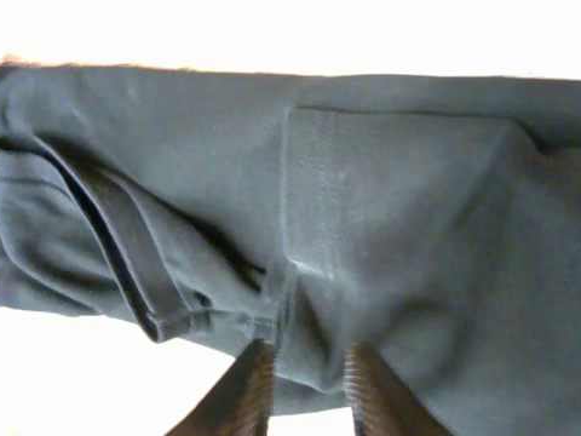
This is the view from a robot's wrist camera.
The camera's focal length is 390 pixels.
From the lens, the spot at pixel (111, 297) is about 8.5 inches away.
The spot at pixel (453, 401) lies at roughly 6.2 inches from the camera.
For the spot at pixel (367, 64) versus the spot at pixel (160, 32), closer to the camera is the spot at pixel (367, 64).
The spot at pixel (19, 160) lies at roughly 8.2 inches from the camera.
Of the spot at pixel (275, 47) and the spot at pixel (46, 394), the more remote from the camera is the spot at pixel (46, 394).
